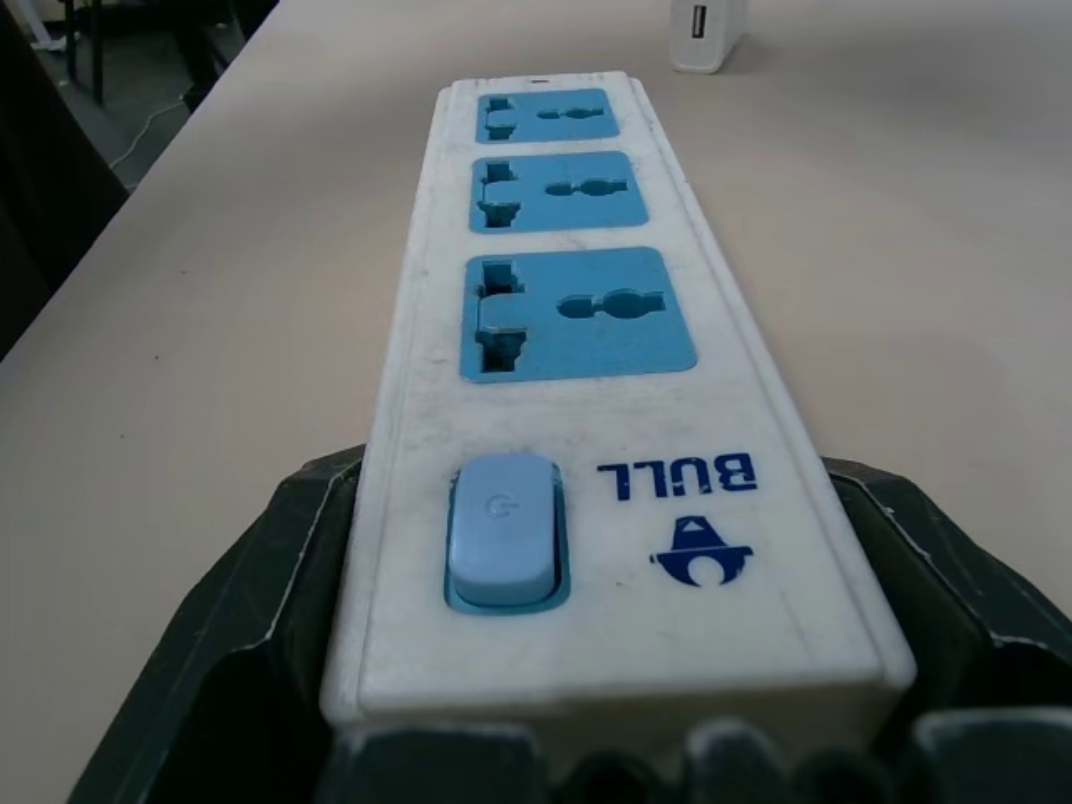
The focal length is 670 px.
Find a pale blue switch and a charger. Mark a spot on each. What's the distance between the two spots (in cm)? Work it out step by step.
Pale blue switch: at (505, 530), depth ≈ 6.7 cm
Charger: at (702, 34), depth ≈ 26.1 cm
Offset across the image ≈ 17.5 cm
Depth offset = 26.1 - 6.7 = 19.4 cm
Straight-line distance = √(offset across the image² + depth offset²) = √(17.5² + 19.4²) = 26.1 cm
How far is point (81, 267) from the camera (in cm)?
19.7
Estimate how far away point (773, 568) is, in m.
0.07
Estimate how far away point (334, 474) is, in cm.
8.0
